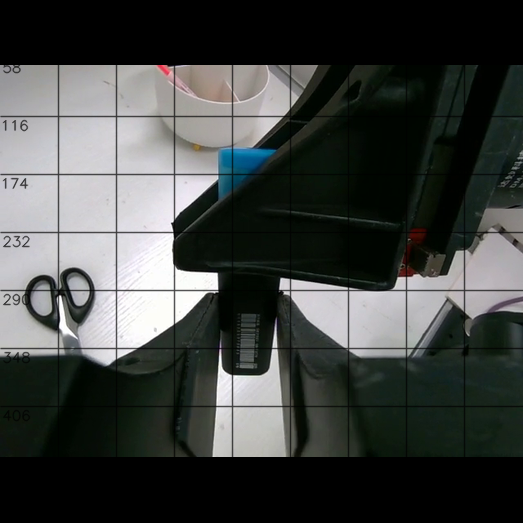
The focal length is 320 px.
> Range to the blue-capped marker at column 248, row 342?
144 mm.
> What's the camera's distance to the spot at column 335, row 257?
Maybe 120 mm.
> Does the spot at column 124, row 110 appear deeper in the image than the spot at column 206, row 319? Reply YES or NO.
YES
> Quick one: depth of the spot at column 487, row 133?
That's 90 mm.
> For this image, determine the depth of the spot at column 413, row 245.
Close to 113 mm.
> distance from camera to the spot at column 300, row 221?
Looks like 114 mm.
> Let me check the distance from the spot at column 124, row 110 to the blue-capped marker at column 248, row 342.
Straight line: 451 mm.
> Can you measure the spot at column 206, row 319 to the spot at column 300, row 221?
Approximately 47 mm.
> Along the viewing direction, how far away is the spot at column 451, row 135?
About 96 mm.
